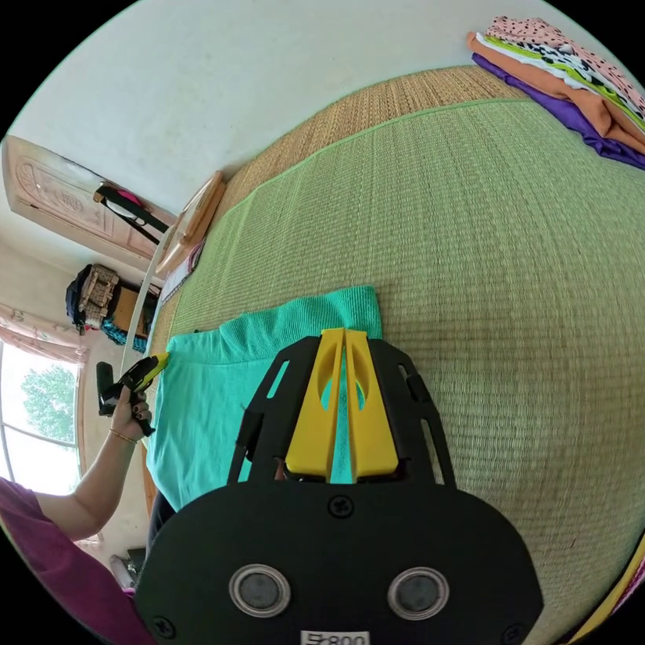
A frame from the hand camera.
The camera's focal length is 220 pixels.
Prompt: Report the depth value at the point at [165, 457]. Use millimeters.
Response: 392

Prompt: Which is farther away in this picture, the point at [370, 201] or the point at [250, 151]?
Response: point at [250, 151]

Prompt: What depth would a depth sensor at the camera report for the point at [363, 279], in millimeters?
Response: 255

Prompt: Determine the distance from the point at [370, 201] to the point at [269, 180]. Use millimeters.
Response: 395

Prompt: Let me check the distance from the point at [363, 279] to the point at [250, 151]. Use millimeters.
Response: 871

Prompt: Would you say the point at [431, 299] lies more than 400 mm from where the camera is? Return a boolean.
Response: False

Prompt: Find the real distance, not the image one, between the point at [194, 354] and the point at [165, 457]. Use millimeters.
Response: 265

